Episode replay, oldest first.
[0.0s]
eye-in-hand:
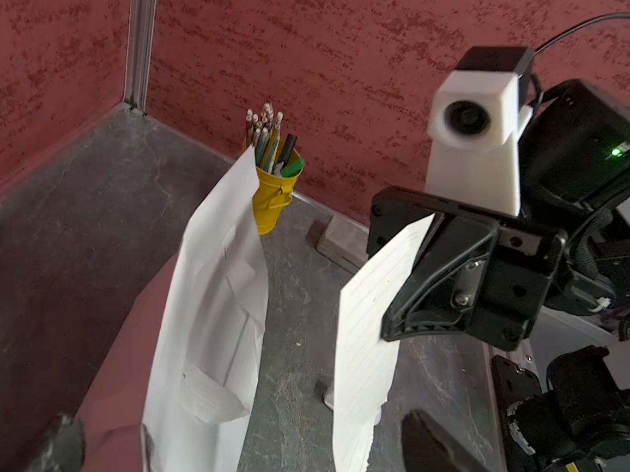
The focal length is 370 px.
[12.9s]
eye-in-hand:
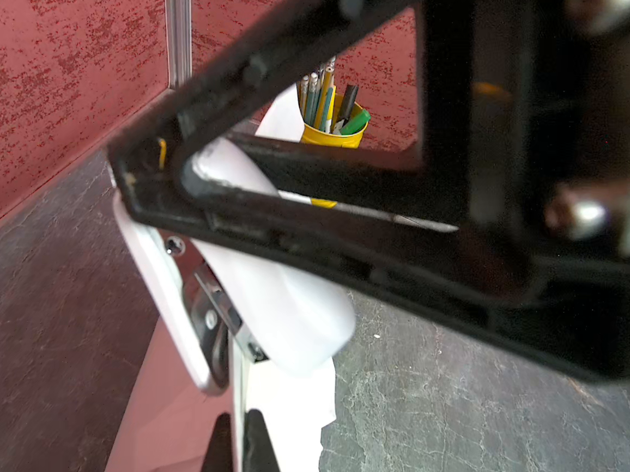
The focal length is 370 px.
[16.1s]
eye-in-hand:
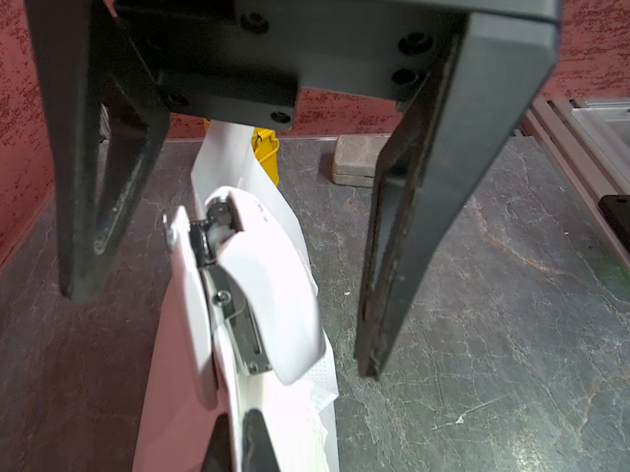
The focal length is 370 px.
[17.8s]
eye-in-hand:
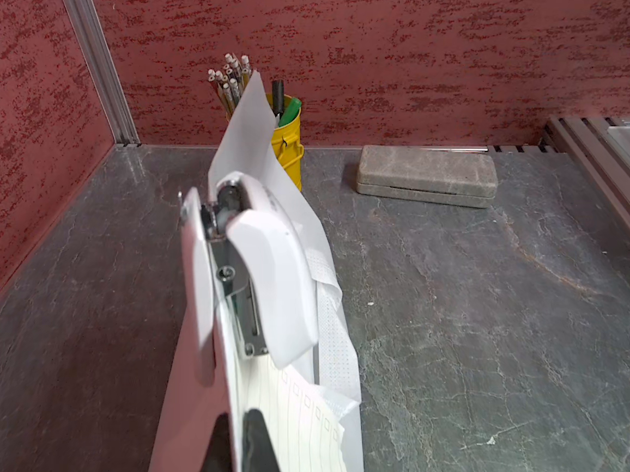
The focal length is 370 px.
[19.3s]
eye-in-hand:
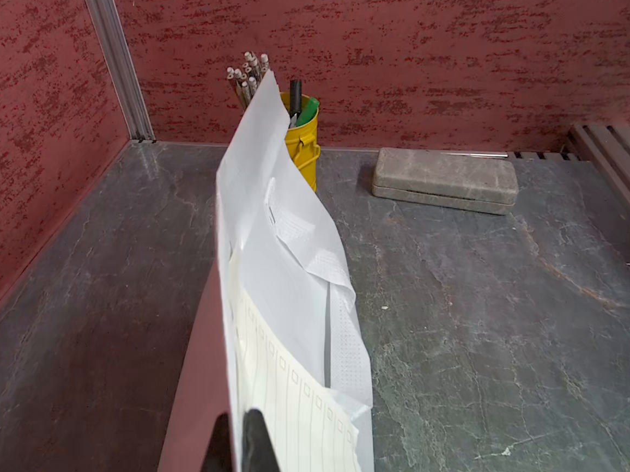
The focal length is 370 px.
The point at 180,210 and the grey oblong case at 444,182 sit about 349 mm from each other.
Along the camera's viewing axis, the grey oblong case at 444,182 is 500 mm out.
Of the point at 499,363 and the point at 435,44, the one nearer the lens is the point at 499,363.
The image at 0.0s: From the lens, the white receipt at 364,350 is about 179 mm away.
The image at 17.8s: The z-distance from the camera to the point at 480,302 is 417 mm.
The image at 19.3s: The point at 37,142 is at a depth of 431 mm.
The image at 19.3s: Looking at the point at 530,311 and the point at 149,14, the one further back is the point at 149,14.
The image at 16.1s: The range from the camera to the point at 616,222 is 480 mm.
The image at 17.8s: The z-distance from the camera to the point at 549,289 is 430 mm.
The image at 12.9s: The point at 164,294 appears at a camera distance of 75 mm.
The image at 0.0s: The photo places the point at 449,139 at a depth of 209 mm.
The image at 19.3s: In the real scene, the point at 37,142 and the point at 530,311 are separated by 608 mm, point to point.
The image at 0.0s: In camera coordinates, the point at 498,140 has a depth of 199 mm.
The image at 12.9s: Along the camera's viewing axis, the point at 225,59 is 49 mm out.
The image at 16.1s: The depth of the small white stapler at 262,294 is 93 mm.
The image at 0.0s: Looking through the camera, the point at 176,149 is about 625 mm away.
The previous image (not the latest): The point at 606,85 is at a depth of 617 mm.
